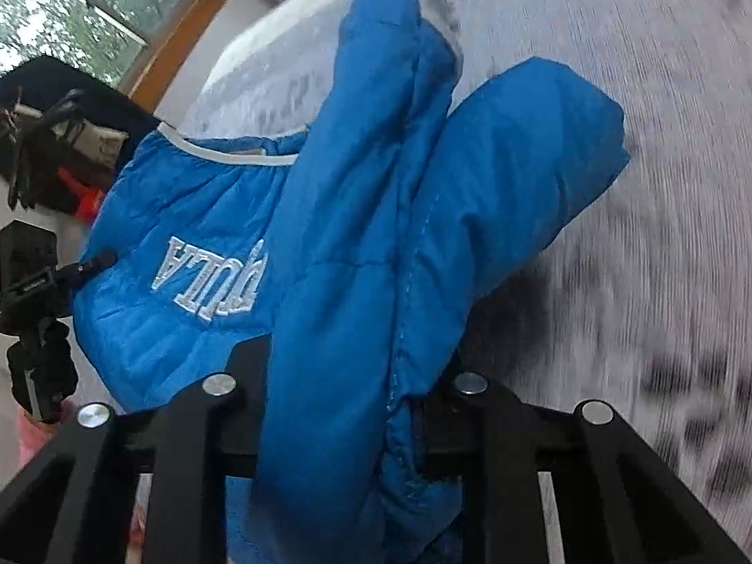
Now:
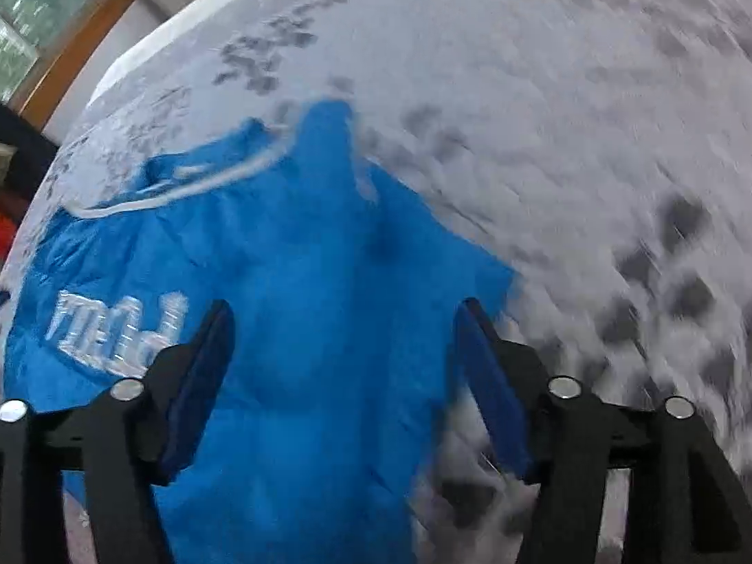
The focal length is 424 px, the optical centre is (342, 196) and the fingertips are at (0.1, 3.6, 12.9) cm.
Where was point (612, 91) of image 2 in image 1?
out of view
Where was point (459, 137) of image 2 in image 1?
[632, 146]
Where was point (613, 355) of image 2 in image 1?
out of view
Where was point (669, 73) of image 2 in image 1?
out of view
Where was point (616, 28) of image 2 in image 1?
out of view
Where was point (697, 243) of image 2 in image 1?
out of view
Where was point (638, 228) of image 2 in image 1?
out of view
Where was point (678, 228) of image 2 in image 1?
out of view
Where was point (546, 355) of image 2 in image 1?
[710, 368]
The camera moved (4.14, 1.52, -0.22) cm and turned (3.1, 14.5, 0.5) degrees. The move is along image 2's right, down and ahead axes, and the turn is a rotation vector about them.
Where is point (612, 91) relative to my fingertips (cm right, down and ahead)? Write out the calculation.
Same point in image 1: out of view, so can't triangulate
Estimated depth: about 19.2 cm
Right of the camera: about 14.8 cm
Down from the camera: about -5.7 cm
From the fingertips = (right, down, depth) - fingertips = (14.8, -5.7, 19.2) - (0.1, 3.6, 12.9) = (14.7, -9.3, 6.3) cm
Between the fingers? no
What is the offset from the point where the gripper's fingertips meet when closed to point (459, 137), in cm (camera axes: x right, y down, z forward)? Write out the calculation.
Same point in image 1: (632, 146)
Lens distortion: too large to triangulate
Estimated depth: about 23.6 cm
Right of the camera: about 6.7 cm
Down from the camera: about -3.4 cm
From the fingertips = (right, down, depth) - fingertips = (6.7, -3.4, 23.6) - (0.1, 3.6, 12.9) = (6.6, -7.0, 10.7) cm
Between the fingers? no
